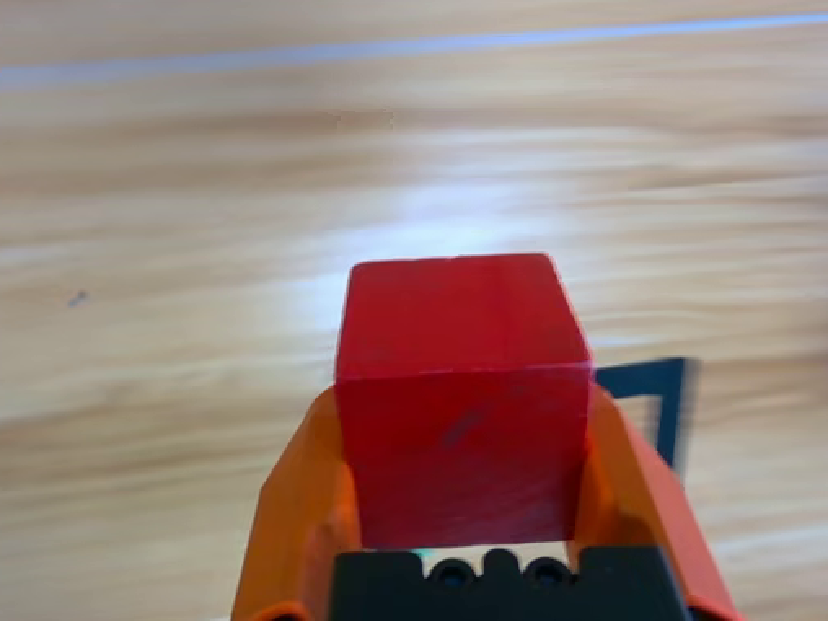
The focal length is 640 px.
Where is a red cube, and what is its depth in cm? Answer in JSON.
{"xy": [463, 364], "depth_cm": 9.9}
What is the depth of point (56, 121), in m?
0.25
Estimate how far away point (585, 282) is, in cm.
31.0
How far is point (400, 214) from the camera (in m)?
0.29
